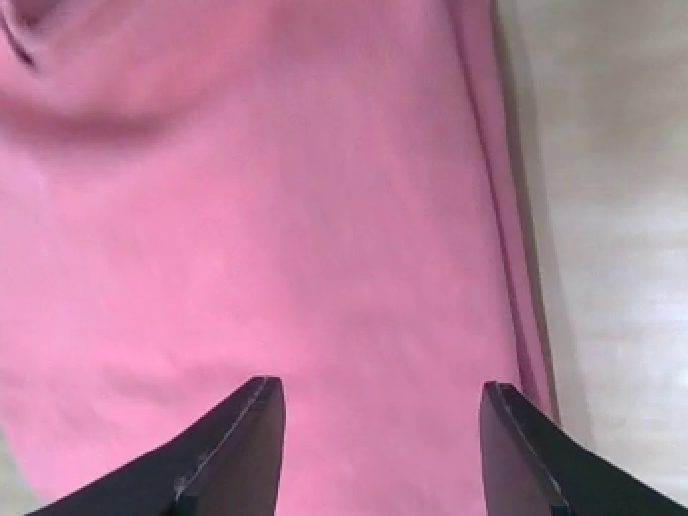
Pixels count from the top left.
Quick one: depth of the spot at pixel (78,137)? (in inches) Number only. 10.4
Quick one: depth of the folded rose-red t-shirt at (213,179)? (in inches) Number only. 9.9
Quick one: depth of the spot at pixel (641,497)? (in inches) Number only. 3.3
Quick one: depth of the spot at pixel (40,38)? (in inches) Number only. 10.0
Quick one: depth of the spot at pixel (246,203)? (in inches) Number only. 9.8
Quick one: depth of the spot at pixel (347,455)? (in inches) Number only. 10.5
